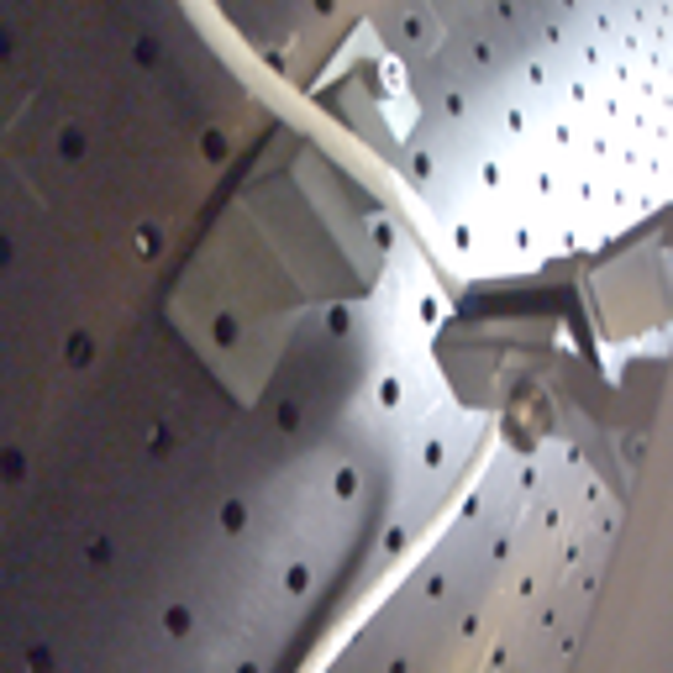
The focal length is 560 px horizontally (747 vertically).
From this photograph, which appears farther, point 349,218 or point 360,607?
point 360,607

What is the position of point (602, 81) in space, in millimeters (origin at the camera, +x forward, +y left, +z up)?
(246, -131, 98)

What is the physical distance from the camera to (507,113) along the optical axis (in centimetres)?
19.9

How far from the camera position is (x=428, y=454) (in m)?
0.184

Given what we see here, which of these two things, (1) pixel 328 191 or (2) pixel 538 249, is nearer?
(1) pixel 328 191

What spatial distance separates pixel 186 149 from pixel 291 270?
0.114ft

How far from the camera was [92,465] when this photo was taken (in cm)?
11.5

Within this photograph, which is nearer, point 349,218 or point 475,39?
point 349,218

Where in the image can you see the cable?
(386, 181)

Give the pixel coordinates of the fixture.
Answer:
(265, 265)

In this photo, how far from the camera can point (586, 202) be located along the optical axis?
0.234 m

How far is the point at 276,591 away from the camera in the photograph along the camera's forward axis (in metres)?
0.143

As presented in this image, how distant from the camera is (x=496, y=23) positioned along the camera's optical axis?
0.643ft

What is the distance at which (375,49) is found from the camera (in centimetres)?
15.6

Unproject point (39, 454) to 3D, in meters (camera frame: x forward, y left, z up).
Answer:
(0.108, 0.066, -0.019)

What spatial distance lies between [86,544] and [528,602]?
17.4cm

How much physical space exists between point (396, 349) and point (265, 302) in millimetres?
47

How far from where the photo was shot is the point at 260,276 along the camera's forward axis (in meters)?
0.135

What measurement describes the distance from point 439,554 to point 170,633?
9.0 centimetres
